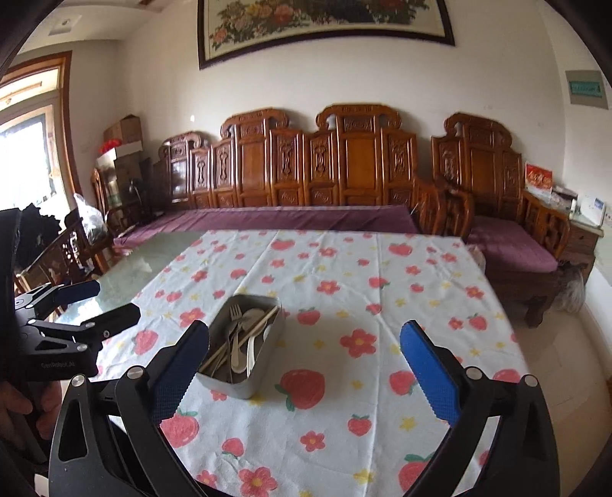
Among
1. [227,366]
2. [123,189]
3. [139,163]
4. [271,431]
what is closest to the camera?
[271,431]

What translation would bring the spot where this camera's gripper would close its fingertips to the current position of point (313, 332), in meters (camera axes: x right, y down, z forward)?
(0.015, 0.110, 0.319)

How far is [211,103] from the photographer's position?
138.6 centimetres

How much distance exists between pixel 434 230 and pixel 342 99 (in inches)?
38.99

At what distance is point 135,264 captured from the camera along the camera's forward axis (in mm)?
763

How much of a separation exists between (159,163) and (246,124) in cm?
92.2

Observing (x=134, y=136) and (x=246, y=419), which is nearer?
(x=246, y=419)

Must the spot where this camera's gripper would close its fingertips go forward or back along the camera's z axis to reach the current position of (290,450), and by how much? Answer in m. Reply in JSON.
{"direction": "forward", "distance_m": 0.118}

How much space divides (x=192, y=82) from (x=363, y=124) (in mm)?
1359

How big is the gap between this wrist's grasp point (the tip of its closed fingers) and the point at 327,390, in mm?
272

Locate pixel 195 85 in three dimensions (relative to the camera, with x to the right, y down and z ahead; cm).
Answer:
(-84.7, -134.3, 131.4)

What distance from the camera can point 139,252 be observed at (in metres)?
0.859

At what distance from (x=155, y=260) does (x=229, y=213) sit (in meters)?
0.765

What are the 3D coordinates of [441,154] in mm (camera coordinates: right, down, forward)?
(824, -622, 1142)

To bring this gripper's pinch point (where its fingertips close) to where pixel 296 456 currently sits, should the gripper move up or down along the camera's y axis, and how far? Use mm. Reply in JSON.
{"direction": "down", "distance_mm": 237}

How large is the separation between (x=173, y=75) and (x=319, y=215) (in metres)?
1.734

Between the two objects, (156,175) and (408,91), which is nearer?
(408,91)

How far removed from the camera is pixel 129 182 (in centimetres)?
156.3

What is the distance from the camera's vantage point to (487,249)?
0.771 meters

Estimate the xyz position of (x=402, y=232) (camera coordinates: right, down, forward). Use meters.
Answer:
(0.451, -0.119, 1.015)

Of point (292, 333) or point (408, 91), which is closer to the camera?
point (292, 333)

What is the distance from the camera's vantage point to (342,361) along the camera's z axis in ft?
1.251

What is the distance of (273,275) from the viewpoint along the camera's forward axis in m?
0.630

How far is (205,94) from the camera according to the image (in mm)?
1350

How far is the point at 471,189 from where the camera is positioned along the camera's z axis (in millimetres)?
1131

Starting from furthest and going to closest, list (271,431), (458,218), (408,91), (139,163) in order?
(139,163) > (408,91) > (458,218) > (271,431)

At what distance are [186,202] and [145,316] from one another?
1.436 metres
